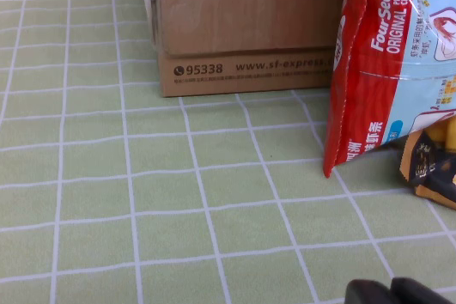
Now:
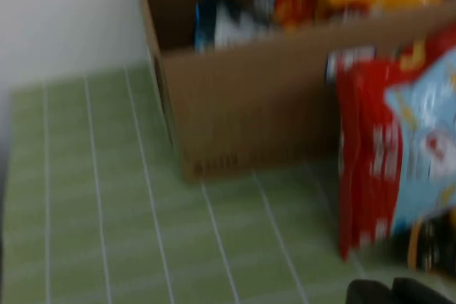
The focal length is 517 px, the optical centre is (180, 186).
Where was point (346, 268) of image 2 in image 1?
[329, 181]
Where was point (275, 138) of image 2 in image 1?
[266, 47]
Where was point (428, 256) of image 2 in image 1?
[423, 172]
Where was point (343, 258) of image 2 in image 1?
[327, 172]
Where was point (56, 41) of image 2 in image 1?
out of view
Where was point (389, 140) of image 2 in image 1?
[397, 1]
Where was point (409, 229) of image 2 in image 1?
[402, 149]
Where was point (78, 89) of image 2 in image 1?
[60, 10]
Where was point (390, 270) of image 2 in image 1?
[377, 187]
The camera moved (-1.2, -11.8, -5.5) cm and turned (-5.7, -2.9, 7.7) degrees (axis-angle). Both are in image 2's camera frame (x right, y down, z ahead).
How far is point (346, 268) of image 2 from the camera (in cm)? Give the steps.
Match in image 1: (329, 181)
Lens distortion: small
With the camera's turn undone = (329, 181) rotated by (5.7, 2.9, -7.7) degrees = (353, 107)
Shift in y = 107 - 268 = -161 px
Pixels from centre = 107 - 186 = -79 px
Depth = (focal length * move down - pixels from centre * move ahead) / shift = (517 * (-11.8) - (-79) * (-5.5)) / (-161) = (-6100.6 - 434.5) / (-161) = -6535.1 / (-161) = 40.6 cm
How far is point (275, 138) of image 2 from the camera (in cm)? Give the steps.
Match in image 1: (266, 47)
Lens distortion: small
With the camera's turn undone = (266, 47) rotated by (5.7, 2.9, -7.7) degrees = (273, -24)
Shift in y = -24 - 138 = -162 px
Pixels from centre = -24 - 186 = -210 px
Depth = (focal length * move down - pixels from centre * move ahead) / shift = (517 * (-11.8) - (-210) * (-5.5)) / (-162) = (-6100.6 - 1155) / (-162) = -7255.6 / (-162) = 44.8 cm
